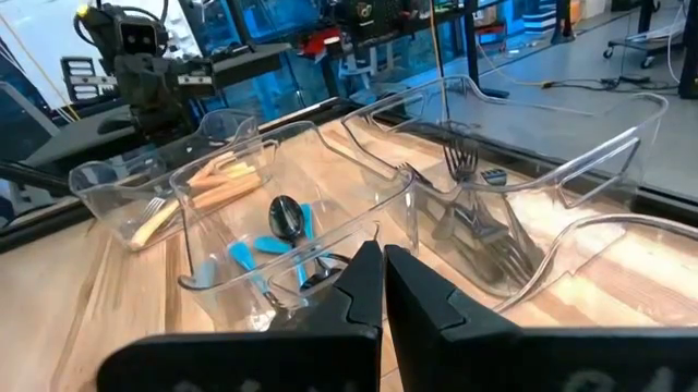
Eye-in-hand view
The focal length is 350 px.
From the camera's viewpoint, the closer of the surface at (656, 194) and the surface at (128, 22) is the surface at (656, 194).
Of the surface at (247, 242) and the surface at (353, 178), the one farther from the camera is the surface at (353, 178).
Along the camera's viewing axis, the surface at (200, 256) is 426 millimeters out.
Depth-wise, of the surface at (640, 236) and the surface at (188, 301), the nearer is the surface at (640, 236).
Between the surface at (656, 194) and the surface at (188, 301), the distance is 452 millimeters.
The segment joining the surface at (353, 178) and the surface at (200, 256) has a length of 225 millimeters.
